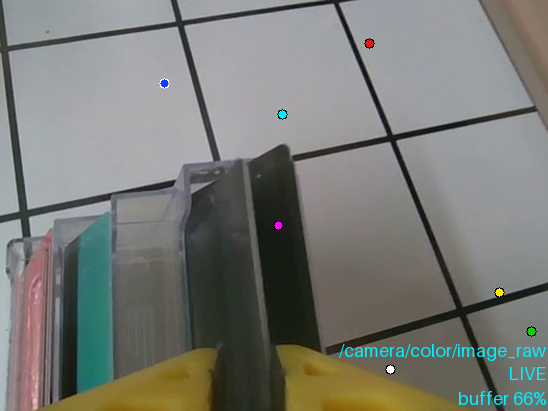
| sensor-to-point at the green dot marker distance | 0.246 metres |
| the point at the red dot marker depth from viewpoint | 0.291 metres |
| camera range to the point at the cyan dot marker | 0.264 metres |
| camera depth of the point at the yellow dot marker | 0.250 metres |
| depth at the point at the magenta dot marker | 0.124 metres |
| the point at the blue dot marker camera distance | 0.258 metres |
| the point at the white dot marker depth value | 0.227 metres |
